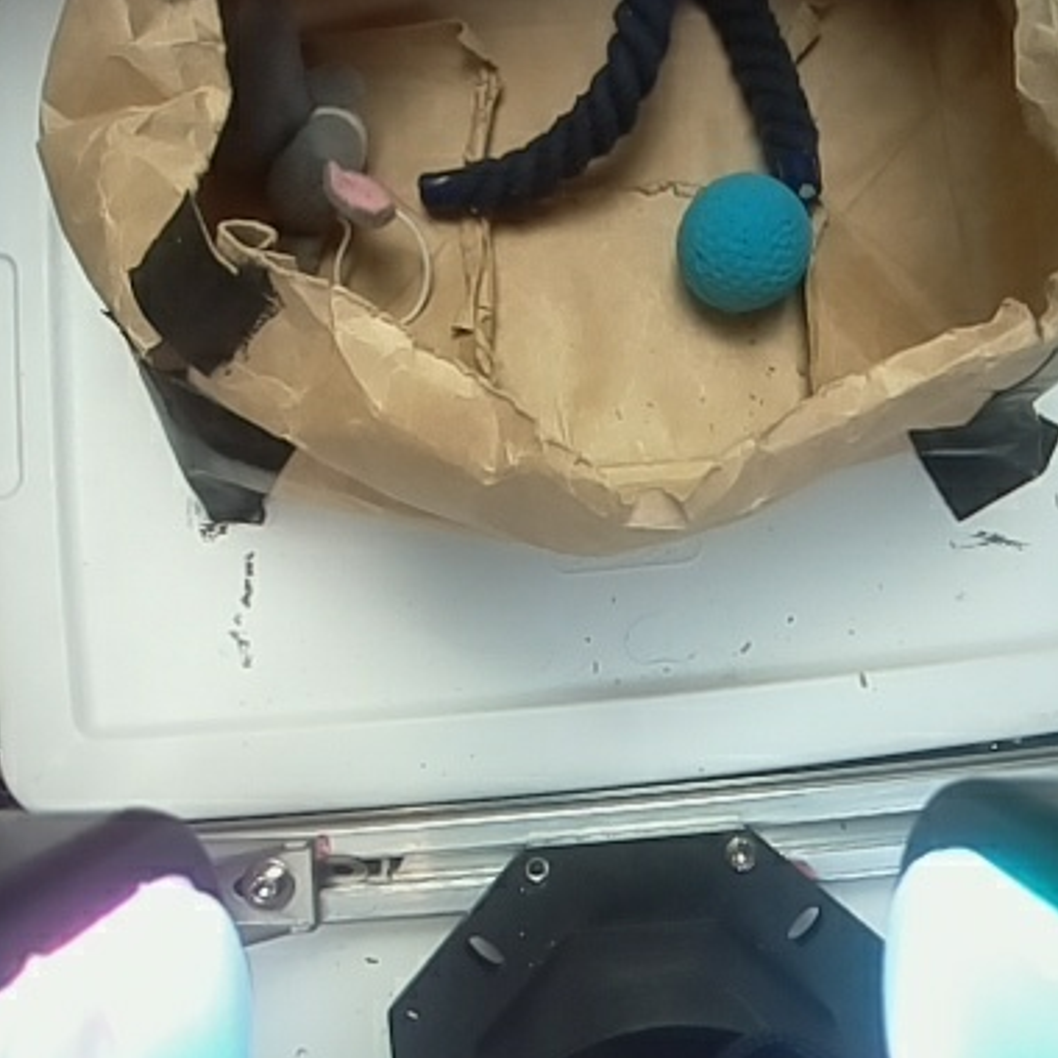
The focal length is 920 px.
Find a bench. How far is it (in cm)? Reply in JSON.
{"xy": [658, 630], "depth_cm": 28.6}
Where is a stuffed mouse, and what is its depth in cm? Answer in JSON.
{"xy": [302, 129], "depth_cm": 26.8}
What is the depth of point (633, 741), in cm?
28.2
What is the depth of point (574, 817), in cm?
27.8
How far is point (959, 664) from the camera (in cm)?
28.1
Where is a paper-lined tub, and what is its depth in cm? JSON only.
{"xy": [522, 460], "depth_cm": 16.1}
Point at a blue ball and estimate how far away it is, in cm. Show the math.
Location: (747, 243)
Opposite edges: (744, 174), (744, 313)
Apparent span = 313 − 174 = 139 px
Physical span ≈ 4.0 cm
Depth = focal length × physical span / apparent span = 920 × 4.0 / 139 = 26.5 cm
